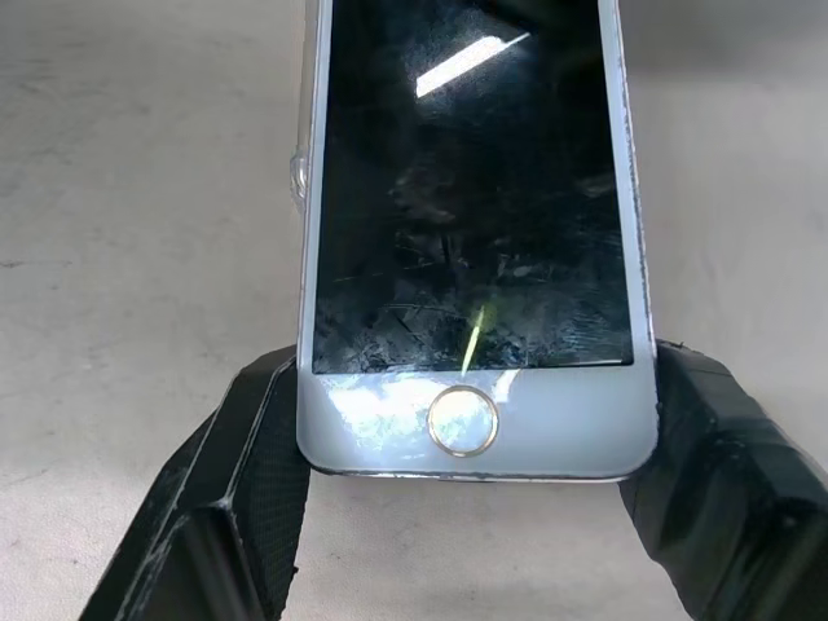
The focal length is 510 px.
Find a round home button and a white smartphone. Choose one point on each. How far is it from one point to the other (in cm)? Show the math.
Round home button: at (461, 413), depth ≈ 7.6 cm
White smartphone: at (475, 333), depth ≈ 7.9 cm
Offset in the image plane ≈ 1.2 cm
Depth offset = 7.9 - 7.6 = 0.3 cm
Total distance = √(offset in the image plane² + depth offset²) = √(1.2² + 0.3²) = 1.2 cm
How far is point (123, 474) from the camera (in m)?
0.100
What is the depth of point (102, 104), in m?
0.111
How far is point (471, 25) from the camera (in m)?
0.090
